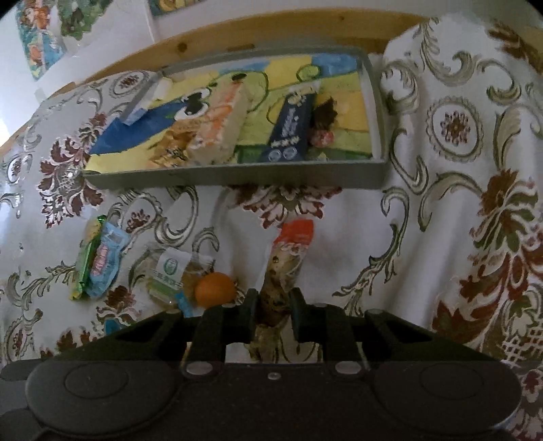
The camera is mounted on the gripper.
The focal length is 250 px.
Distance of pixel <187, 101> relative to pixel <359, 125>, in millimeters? Roughly 261 millimeters.
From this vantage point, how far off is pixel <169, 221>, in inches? Roughly 9.4 inches.
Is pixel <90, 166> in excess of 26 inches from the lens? Nope.
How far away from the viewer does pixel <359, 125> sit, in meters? Roughly 0.242 meters.
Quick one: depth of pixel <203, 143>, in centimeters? Roughly 22.9 centimeters.
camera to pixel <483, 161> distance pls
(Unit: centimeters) Roughly 15.1 centimeters.
